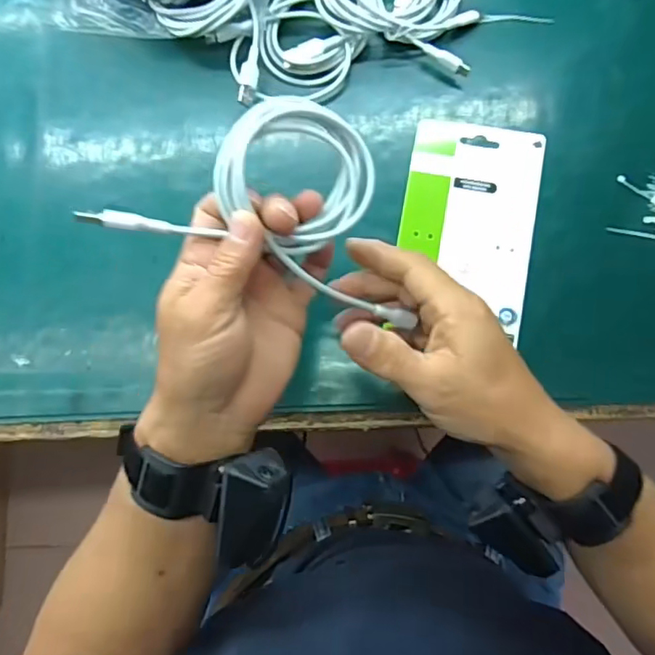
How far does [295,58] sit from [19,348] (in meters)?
0.311

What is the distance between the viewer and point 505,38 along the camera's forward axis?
0.434m

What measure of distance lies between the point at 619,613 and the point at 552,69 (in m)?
0.390

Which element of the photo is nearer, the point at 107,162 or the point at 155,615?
the point at 155,615

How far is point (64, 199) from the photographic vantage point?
0.431m

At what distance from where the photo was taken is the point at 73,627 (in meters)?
0.321

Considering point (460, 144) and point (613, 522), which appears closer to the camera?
point (613, 522)

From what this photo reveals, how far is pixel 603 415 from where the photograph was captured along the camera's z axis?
0.400 meters

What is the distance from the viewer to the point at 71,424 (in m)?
0.411

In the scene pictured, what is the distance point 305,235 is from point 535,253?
205mm

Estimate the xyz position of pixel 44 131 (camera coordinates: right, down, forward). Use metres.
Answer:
(-0.229, -0.159, 0.439)

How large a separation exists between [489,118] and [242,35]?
0.205 meters

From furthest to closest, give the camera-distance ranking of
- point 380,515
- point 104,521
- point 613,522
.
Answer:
point 380,515
point 104,521
point 613,522

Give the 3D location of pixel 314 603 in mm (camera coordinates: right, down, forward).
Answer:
(-8, 176, 347)

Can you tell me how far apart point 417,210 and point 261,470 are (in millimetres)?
238

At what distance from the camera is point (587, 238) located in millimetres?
415

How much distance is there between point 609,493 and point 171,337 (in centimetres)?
25.0

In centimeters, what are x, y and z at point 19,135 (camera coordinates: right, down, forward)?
(-24.8, -15.5, 43.8)

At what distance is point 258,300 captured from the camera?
310mm

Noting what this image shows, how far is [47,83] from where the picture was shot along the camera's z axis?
0.447m

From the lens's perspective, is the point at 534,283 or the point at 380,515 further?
the point at 380,515

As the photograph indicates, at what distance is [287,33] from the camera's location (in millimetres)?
438

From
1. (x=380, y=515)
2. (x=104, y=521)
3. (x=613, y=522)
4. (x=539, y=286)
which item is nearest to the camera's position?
(x=613, y=522)
